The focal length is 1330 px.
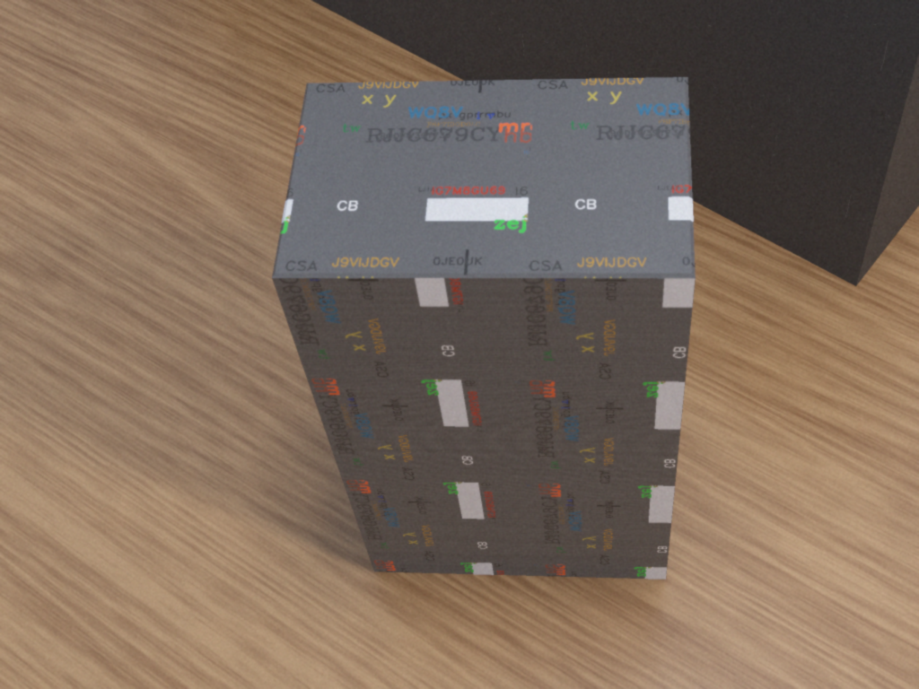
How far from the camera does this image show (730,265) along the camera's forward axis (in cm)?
49.9

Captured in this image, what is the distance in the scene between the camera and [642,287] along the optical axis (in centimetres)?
29.8

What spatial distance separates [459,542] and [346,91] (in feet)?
0.504

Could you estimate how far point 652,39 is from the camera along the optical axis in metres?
0.465

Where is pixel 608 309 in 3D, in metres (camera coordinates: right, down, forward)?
(0.034, -0.008, 0.306)

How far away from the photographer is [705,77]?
0.461m

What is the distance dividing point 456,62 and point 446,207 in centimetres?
26.2

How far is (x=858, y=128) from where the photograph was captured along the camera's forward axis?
16.92 inches

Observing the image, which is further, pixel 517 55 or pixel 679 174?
pixel 517 55

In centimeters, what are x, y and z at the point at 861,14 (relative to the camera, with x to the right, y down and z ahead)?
(12.0, -9.8, 39.5)

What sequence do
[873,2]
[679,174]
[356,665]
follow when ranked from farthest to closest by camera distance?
[356,665], [873,2], [679,174]

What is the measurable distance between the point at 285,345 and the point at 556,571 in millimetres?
138

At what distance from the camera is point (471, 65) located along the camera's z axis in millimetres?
552

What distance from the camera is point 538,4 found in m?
0.494

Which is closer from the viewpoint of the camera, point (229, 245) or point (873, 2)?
point (873, 2)

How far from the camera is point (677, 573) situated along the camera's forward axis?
0.432 metres

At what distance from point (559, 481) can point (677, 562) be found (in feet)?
0.254

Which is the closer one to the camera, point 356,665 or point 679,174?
point 679,174

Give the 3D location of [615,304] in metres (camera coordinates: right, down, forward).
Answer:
(0.036, -0.009, 0.304)

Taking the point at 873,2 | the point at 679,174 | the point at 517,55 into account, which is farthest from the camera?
the point at 517,55

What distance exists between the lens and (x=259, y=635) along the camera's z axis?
17.07 inches

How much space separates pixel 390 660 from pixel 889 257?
236mm

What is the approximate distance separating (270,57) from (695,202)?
199 millimetres
